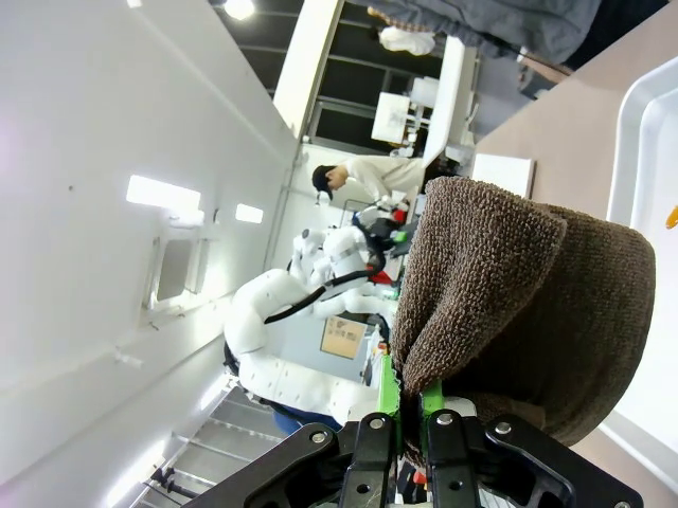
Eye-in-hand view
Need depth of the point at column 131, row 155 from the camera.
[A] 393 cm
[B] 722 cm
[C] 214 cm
[C] 214 cm
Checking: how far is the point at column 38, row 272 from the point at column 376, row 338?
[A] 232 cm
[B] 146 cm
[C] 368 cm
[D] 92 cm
[A] 232 cm
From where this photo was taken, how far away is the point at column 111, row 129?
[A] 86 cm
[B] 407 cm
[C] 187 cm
[C] 187 cm
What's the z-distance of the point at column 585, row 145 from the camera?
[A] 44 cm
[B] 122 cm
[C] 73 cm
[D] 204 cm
[A] 44 cm
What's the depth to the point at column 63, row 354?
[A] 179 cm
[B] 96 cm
[A] 179 cm
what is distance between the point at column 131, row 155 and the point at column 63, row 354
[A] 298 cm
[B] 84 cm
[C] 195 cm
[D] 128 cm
[D] 128 cm
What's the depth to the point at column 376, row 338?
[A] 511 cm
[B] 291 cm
[B] 291 cm
